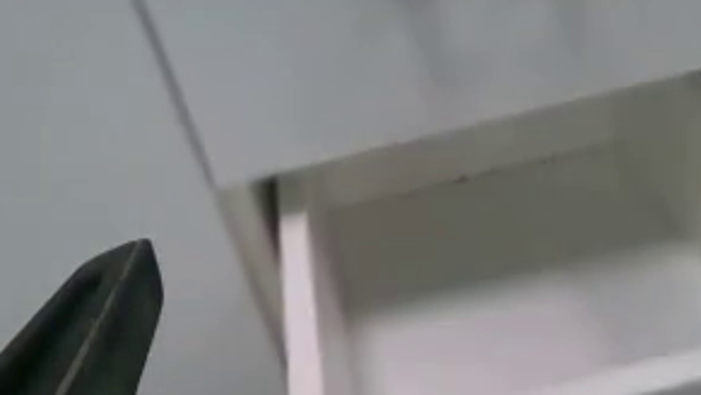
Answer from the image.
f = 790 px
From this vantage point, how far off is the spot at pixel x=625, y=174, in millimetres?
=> 687 mm
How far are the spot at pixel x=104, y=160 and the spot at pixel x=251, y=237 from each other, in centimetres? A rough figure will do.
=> 10 cm
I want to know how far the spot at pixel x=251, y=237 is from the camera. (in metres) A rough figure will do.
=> 0.53 m
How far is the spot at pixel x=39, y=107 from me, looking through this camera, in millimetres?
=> 463 mm
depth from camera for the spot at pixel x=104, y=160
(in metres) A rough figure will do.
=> 0.48 m
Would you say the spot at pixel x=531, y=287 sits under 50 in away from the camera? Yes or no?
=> Yes
